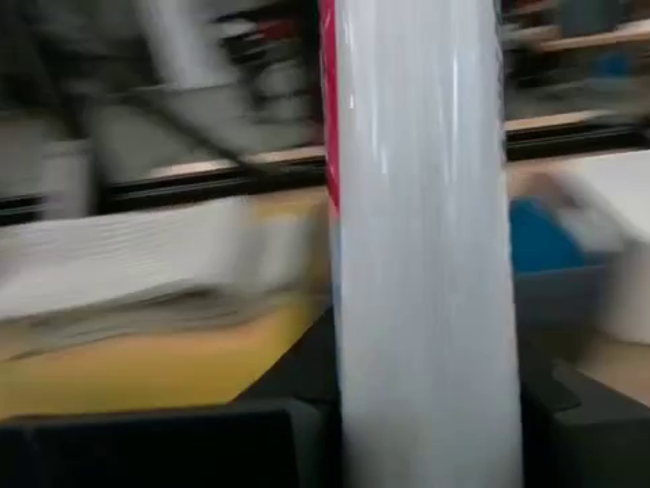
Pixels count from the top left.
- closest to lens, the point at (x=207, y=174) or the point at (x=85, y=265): the point at (x=85, y=265)
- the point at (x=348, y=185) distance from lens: 6.7 centimetres
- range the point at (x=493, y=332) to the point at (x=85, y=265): 34.1 centimetres
